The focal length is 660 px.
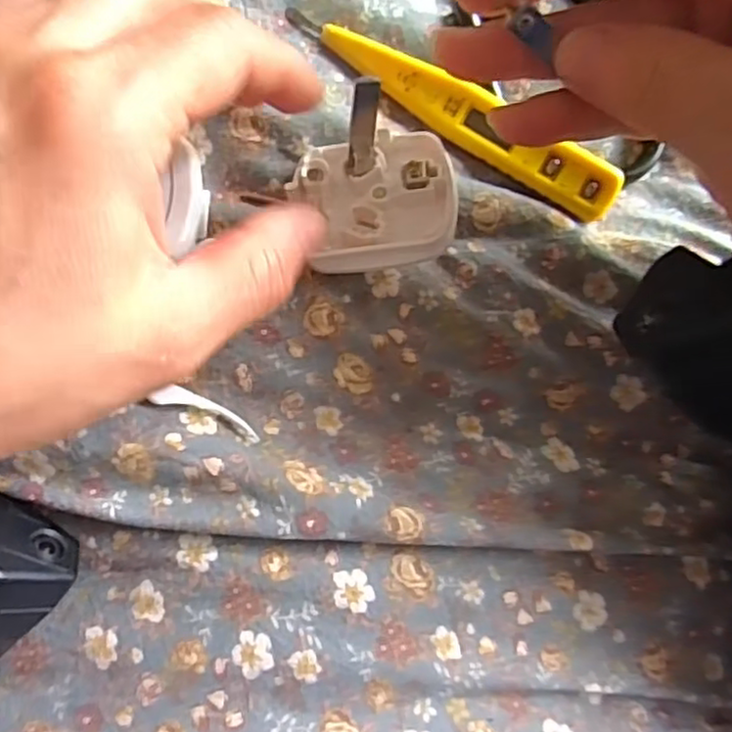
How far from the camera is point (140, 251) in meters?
0.145

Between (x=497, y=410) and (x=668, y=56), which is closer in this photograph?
(x=668, y=56)

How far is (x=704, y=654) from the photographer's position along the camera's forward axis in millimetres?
226

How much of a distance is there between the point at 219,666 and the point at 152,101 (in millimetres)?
155

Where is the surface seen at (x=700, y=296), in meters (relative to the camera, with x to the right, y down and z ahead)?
(0.086, -0.018, 0.171)

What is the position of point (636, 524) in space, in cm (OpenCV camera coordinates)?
(9.2, 5.4, 22.5)

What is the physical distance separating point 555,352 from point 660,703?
0.399ft

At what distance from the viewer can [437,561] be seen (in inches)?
8.24

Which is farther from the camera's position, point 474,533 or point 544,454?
point 544,454

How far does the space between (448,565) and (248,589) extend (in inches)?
2.46

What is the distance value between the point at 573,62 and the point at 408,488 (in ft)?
0.425

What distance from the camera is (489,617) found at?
0.207m

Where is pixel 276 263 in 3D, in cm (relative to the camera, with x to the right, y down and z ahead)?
(-2.3, -2.6, 16.9)

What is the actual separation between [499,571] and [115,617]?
0.390ft

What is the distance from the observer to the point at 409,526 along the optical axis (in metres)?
0.199

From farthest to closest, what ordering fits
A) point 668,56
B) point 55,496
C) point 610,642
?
1. point 610,642
2. point 55,496
3. point 668,56

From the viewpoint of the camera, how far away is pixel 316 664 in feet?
0.645

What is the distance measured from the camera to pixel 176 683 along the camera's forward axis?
197 millimetres

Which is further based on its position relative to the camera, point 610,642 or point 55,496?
point 610,642

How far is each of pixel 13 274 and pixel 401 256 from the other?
0.108m

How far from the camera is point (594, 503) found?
8.59 inches

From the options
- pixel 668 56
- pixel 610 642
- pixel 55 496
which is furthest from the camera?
pixel 610 642

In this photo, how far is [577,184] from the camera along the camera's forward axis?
0.224m
